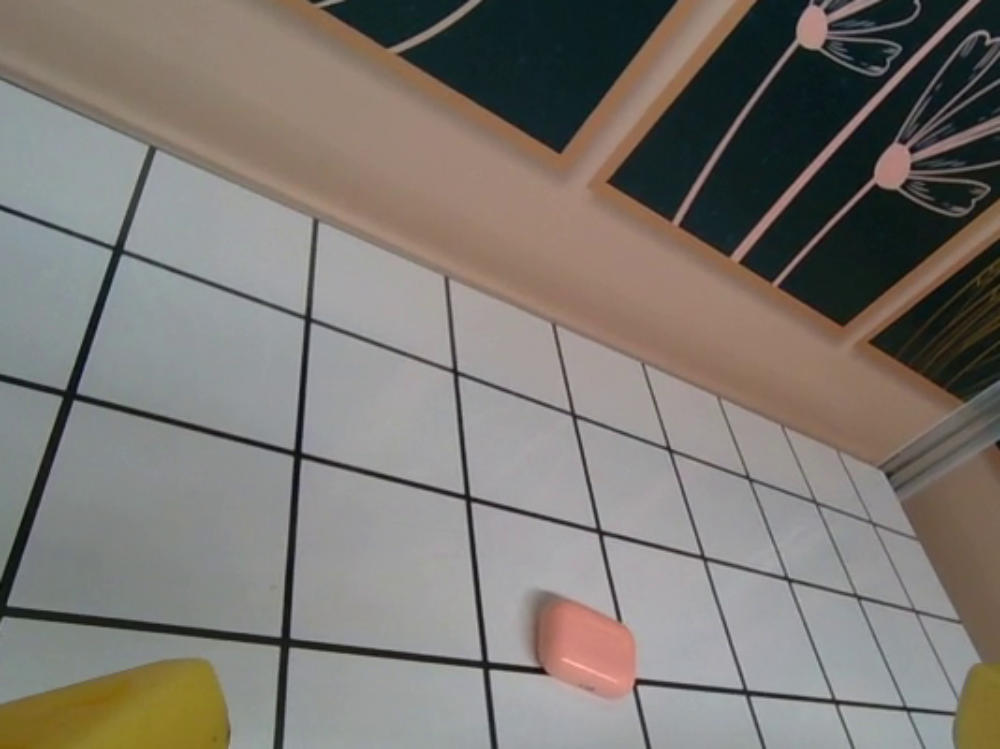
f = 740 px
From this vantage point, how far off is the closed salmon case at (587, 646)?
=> 38.8 centimetres.
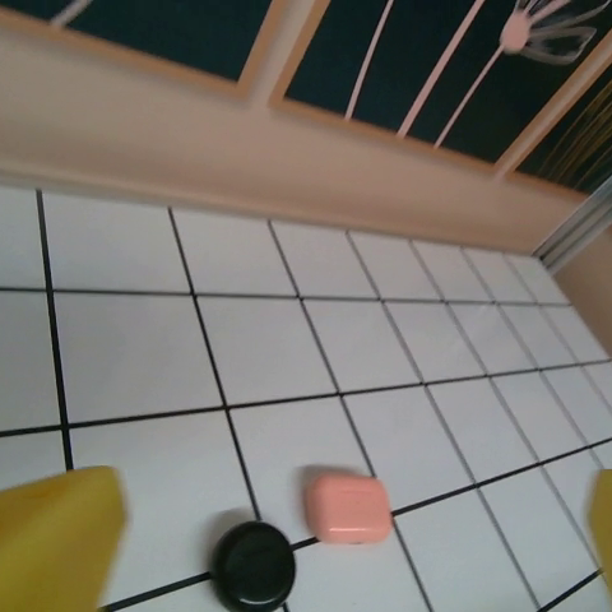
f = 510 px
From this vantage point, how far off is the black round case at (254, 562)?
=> 27.6 centimetres.
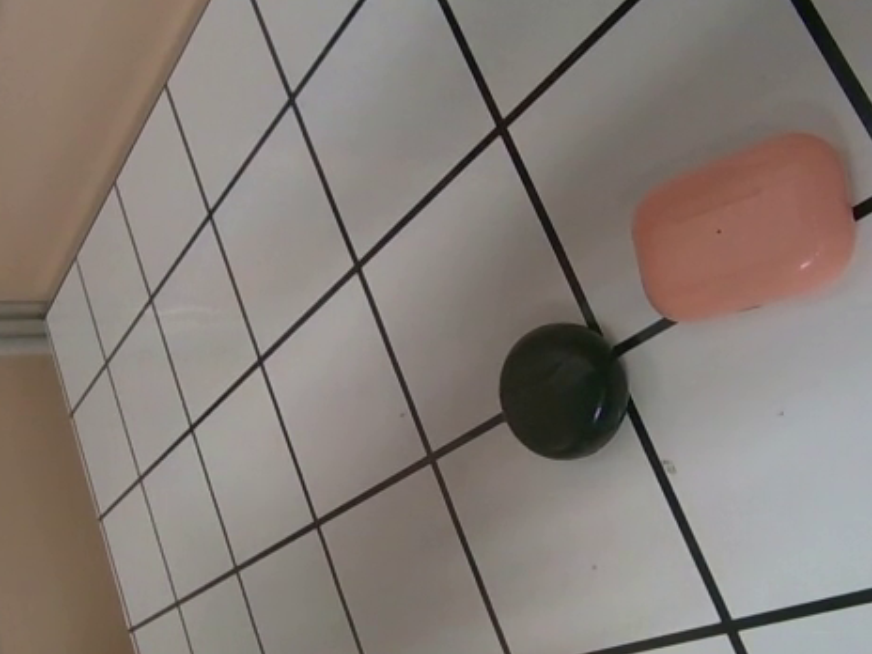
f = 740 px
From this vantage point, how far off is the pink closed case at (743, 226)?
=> 20.7 centimetres.
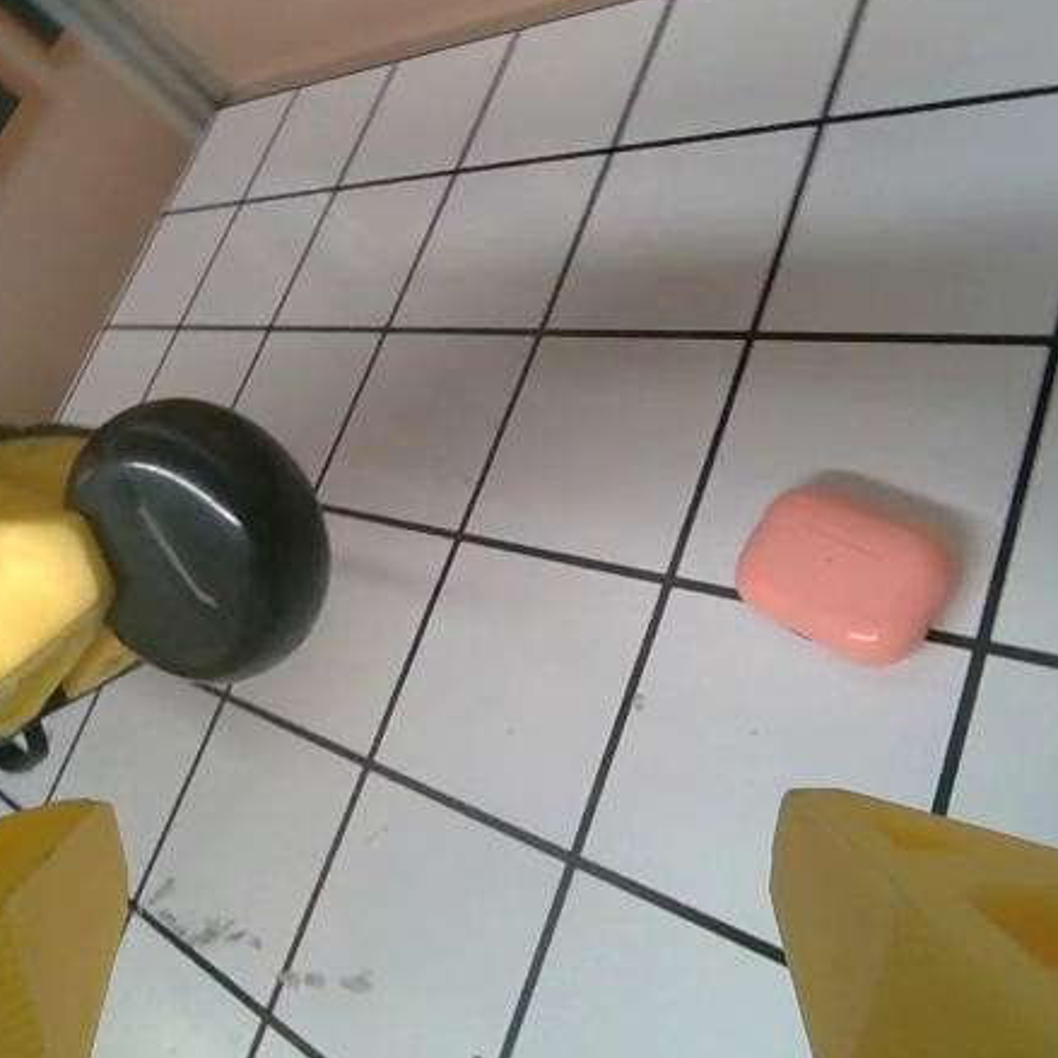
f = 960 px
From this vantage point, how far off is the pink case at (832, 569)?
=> 28.1 centimetres.
